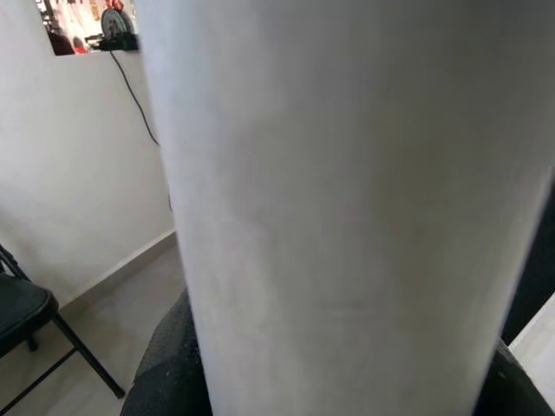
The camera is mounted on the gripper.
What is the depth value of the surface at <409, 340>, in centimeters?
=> 6 centimeters
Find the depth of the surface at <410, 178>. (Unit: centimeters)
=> 5 centimeters
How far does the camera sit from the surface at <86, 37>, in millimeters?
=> 1029 millimeters
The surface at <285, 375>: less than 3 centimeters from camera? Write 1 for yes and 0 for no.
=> 0
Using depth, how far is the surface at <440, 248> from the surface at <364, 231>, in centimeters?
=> 1 centimeter
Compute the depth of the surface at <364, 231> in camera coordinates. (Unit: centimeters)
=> 5 centimeters
